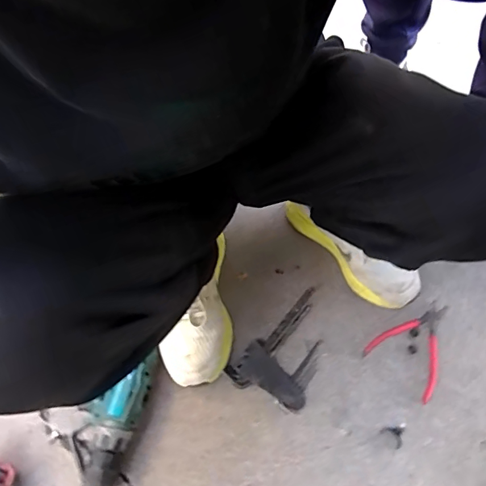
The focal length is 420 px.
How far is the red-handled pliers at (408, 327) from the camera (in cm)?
64.0
